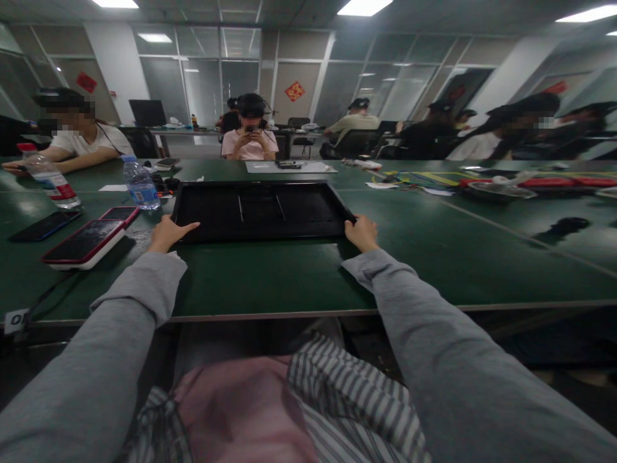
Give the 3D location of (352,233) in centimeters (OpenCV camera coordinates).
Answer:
(9.1, 0.7, 51.1)

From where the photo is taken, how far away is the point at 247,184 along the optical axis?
2.081 feet

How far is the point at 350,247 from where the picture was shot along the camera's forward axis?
50.8 cm

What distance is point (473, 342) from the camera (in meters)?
0.297

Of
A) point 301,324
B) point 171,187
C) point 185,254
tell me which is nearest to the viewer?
point 185,254

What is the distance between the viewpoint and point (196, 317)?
0.261 m

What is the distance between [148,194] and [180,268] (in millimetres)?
377

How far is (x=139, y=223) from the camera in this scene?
44.5 cm

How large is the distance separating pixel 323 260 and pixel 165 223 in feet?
1.196

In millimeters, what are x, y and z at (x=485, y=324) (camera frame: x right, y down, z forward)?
(530, 394, 846)

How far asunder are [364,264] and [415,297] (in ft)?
0.314

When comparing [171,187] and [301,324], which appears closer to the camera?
[301,324]

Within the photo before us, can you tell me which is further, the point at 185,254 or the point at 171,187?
the point at 171,187

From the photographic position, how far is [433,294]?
35.9cm

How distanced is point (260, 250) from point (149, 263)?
0.224 meters

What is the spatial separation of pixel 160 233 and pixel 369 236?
0.459m

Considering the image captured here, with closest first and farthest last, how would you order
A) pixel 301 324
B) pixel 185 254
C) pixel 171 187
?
1. pixel 185 254
2. pixel 301 324
3. pixel 171 187

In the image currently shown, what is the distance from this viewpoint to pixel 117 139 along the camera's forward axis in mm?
937

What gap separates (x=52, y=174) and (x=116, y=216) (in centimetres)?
24.4

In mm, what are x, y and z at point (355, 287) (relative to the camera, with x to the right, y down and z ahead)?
(76, 132, 398)

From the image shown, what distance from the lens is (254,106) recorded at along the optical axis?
4.197ft

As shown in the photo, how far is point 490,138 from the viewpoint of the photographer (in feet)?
7.238
